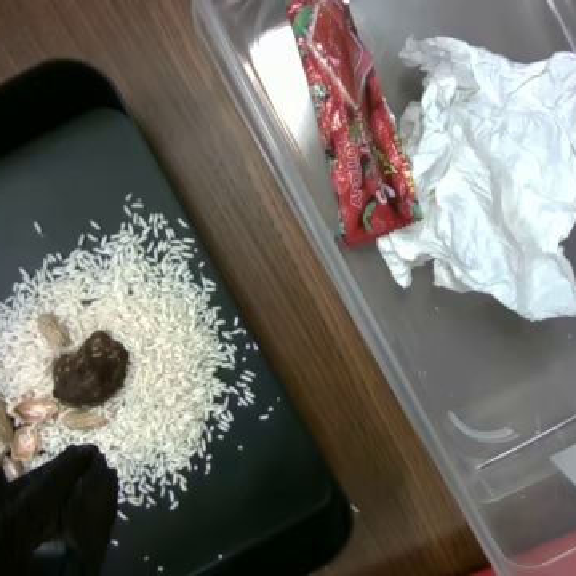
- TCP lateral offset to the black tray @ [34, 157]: 172 mm to the left
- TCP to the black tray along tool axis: 200 mm
